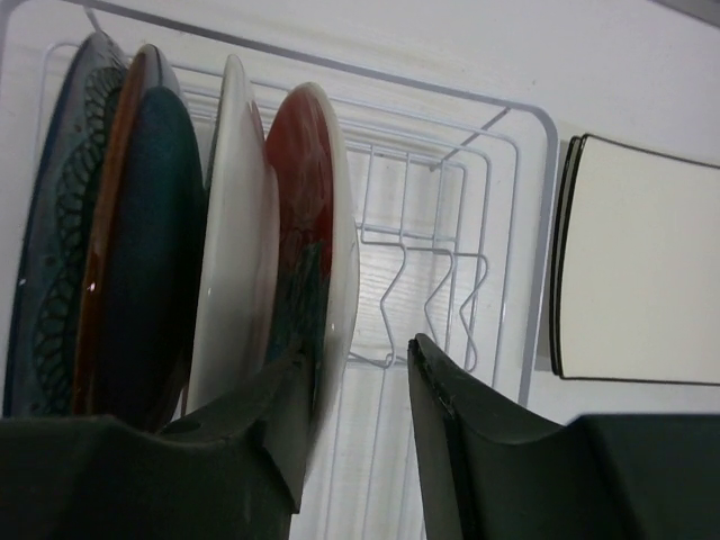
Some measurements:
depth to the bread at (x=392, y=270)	not in frame
pale square plate in view	yes
reddish-brown plate in frame	yes
plain white plate (x, y)	(x=239, y=248)
